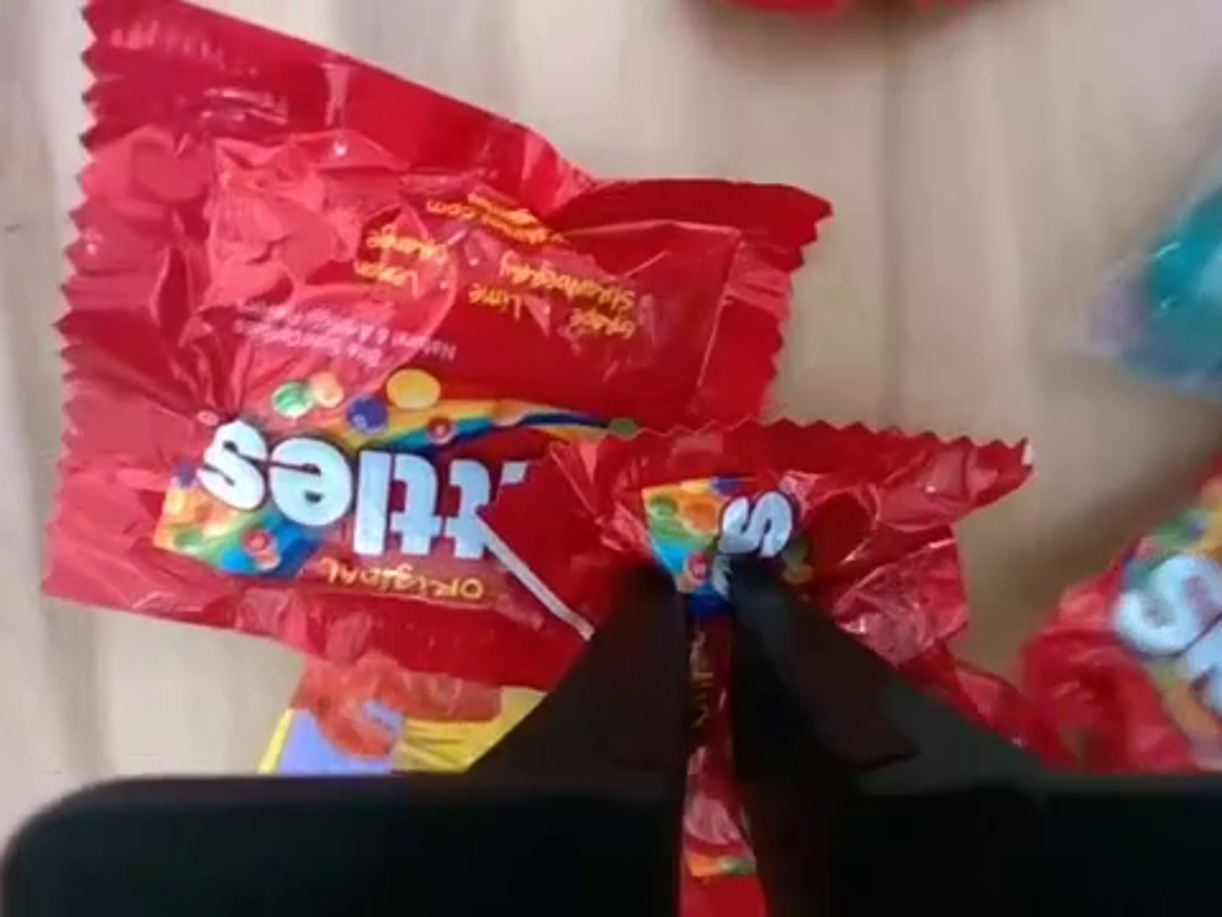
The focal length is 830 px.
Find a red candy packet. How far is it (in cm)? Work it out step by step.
Location: (385, 304)
Edge pixels: (294, 646), (459, 102)
Apparent size = sqrt((459 - 294)^2 + (646 - 102)^2) = 568 px
Actual size: about 6.6 cm
Distance = focal length * actual size / apparent size = 830 * 6.6 / 568 = 9.6 cm
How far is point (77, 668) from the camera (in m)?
0.110
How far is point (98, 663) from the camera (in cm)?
11.0
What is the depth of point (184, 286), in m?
0.090
